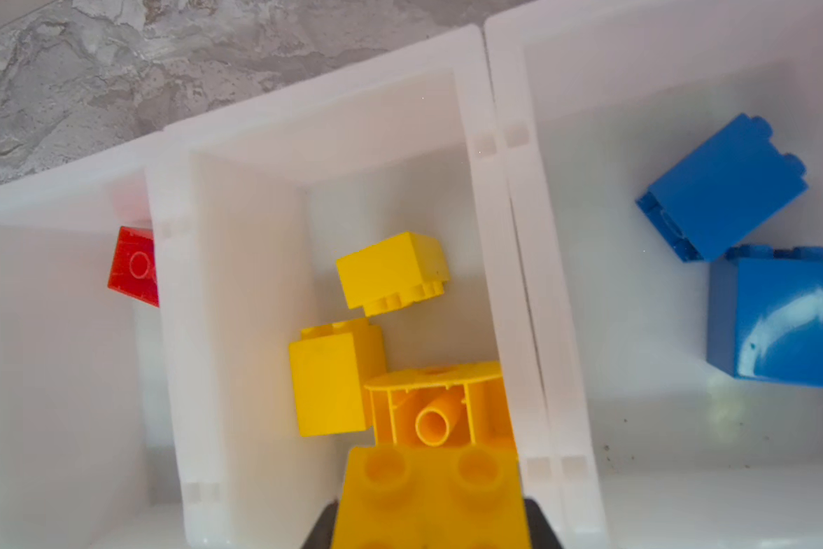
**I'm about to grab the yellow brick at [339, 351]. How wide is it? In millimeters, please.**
39 millimeters wide.

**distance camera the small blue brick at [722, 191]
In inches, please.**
The small blue brick at [722, 191] sits about 6.3 inches away.

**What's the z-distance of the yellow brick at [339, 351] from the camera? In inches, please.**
It's roughly 7.8 inches from the lens.

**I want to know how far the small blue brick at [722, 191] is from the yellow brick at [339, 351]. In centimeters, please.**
The distance is about 15.4 centimeters.

